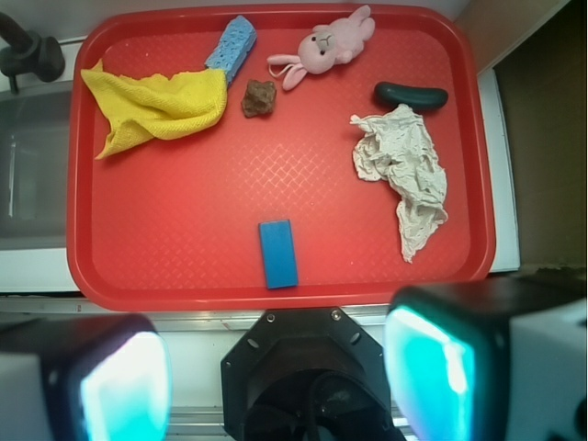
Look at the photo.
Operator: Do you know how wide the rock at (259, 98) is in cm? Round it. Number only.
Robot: 3
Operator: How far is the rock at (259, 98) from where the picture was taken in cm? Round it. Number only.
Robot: 28
